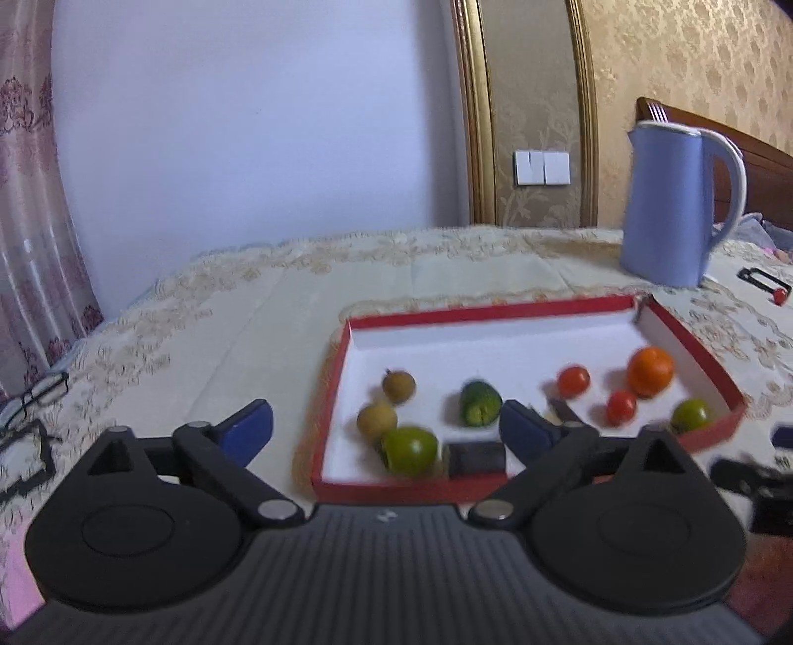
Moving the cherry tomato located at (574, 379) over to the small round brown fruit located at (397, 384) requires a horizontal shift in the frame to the left.
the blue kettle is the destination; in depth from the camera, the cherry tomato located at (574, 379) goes farther
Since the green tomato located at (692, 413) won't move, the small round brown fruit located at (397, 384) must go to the right in the image to meet it.
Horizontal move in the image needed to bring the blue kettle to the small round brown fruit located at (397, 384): left.
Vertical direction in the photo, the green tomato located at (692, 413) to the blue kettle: up.
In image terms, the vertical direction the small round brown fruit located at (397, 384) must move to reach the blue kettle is up.
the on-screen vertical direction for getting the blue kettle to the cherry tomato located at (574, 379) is down
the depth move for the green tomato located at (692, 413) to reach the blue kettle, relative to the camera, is farther
